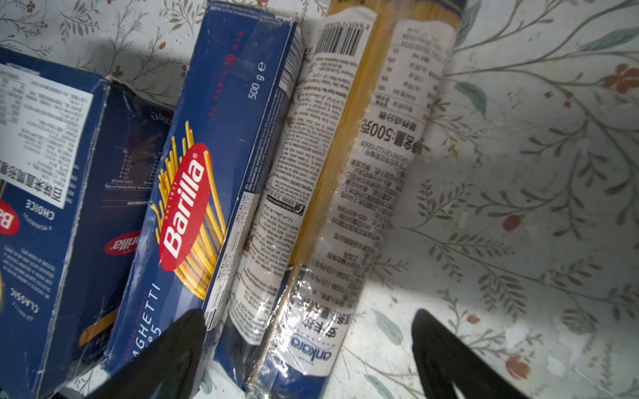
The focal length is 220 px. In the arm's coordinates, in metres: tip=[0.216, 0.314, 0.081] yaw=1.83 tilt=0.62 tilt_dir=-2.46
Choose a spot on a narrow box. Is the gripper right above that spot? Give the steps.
Narrow box: pixel (214, 155)
Spot straight below the gripper: (324, 290)
Error right in the picture ≈ -0.069 m
Error up in the picture ≈ 0.078 m
Picture right, in the arm's axes = (cos(yaw), sin(yaw)) = (cos(1.83), sin(1.83)) = (-0.256, 0.967)
Picture up, in the arm's axes = (-sin(yaw), cos(yaw)) = (-0.967, -0.256)
Move = error right × picture right + error up × picture up = -0.069 × (-0.256, 0.967) + 0.078 × (-0.967, -0.256) = (-0.058, -0.087) m
Target = tip + move = (0.216, 0.314) + (-0.058, -0.087) = (0.158, 0.227) m
Distance to move = √((-0.058)² + (-0.087)²) = 0.105 m
Lined up (within 0.02 m)? 0.105 ≥ 0.02, so no
